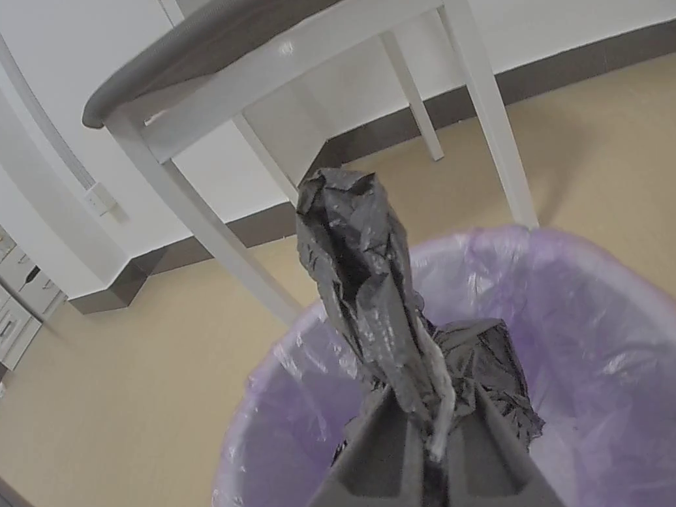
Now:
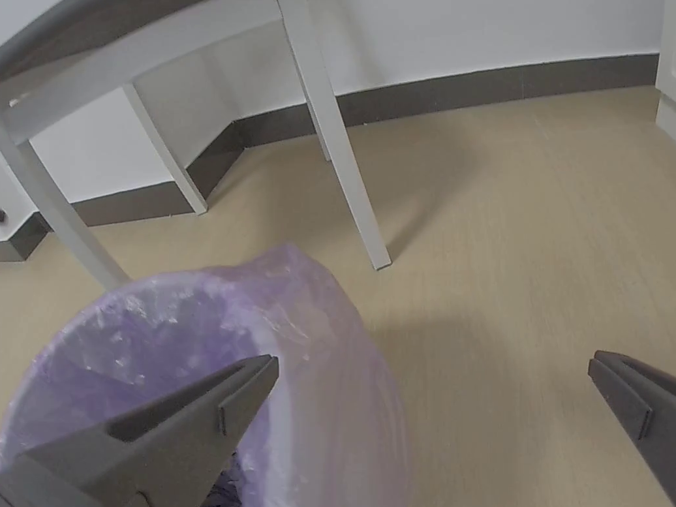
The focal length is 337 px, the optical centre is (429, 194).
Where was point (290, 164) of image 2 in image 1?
[400, 170]
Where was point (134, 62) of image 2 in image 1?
[299, 59]
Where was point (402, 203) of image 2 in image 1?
[531, 184]
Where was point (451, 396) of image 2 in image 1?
hidden
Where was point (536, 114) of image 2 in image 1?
[626, 84]
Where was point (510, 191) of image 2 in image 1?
[632, 156]
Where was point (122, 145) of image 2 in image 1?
[229, 175]
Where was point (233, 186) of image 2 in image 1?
hidden
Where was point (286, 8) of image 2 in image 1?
out of view
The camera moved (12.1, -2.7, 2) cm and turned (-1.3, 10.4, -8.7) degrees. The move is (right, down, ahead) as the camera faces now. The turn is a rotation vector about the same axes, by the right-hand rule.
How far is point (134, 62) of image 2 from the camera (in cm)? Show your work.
In image 1: (299, 59)
Lens distortion: too large to triangulate
Estimated depth ~ 22.9 cm
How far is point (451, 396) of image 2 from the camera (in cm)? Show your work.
In image 1: hidden, so can't triangulate
Estimated depth ~ 31.8 cm
